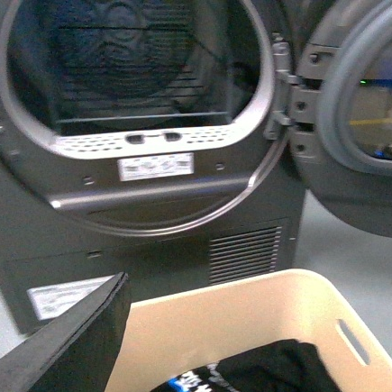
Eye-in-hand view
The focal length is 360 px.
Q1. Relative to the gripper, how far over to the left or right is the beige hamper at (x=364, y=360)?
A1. 0.153 m right

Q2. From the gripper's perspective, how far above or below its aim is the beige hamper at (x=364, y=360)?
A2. 0.327 m down

